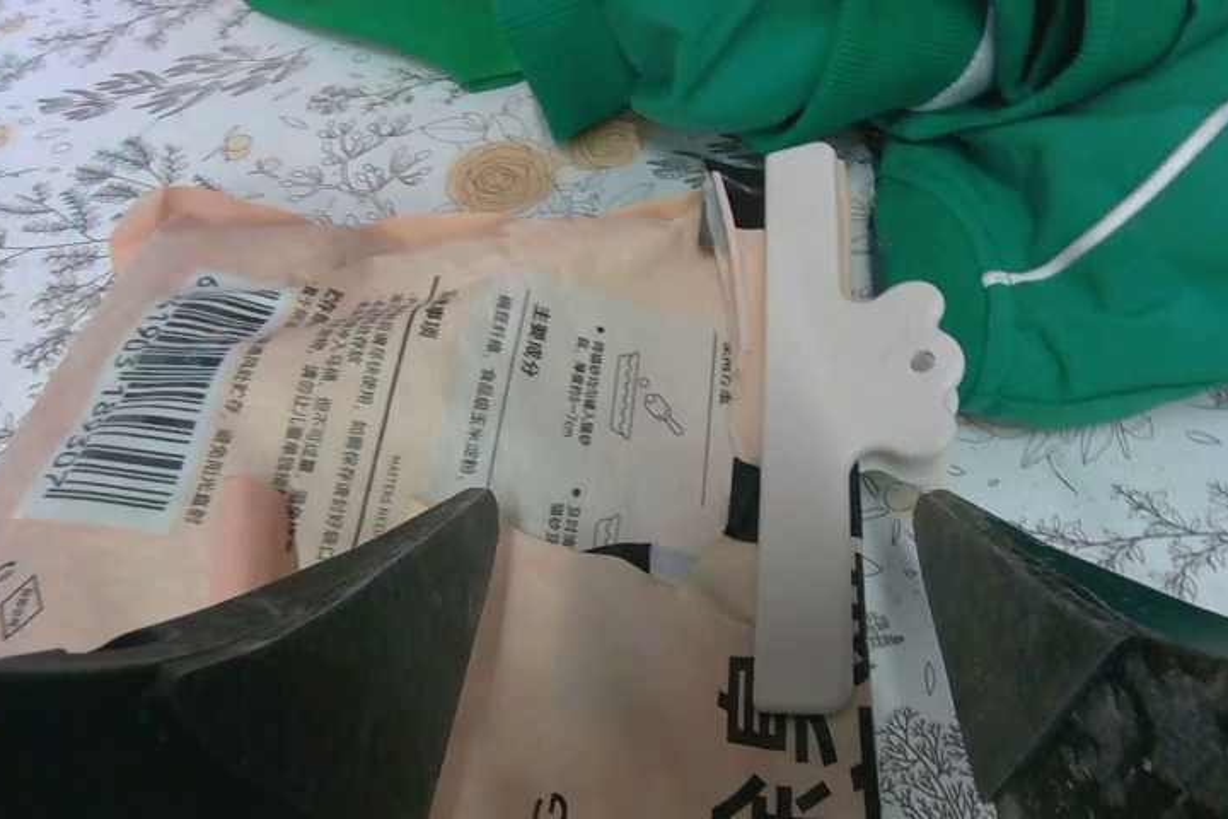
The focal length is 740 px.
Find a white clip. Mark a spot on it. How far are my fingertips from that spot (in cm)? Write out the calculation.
Where the fingertips would meet: pixel (704, 508), depth ~ 14.9 cm
White clip: pixel (863, 362), depth ~ 17.1 cm
Forward = object depth - fingertip depth = 17.1 - 14.9 = 2.2 cm
Right of the fingertips ~ 3.7 cm
Down from the fingertips ~ -3.1 cm
Straight-line distance = sqrt(forward**2 + right**2 + down**2) = sqrt(2.2**2 + 3.7**2 + (-3.1)**2) = 5.3 cm
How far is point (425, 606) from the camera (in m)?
0.115
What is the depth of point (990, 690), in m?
0.112
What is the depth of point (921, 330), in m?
0.169
